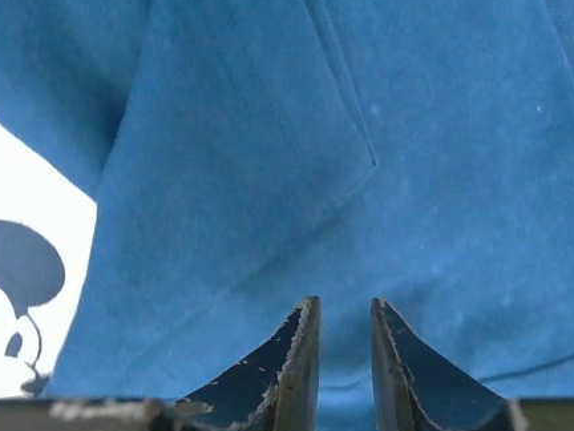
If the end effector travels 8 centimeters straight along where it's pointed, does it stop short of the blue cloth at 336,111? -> no
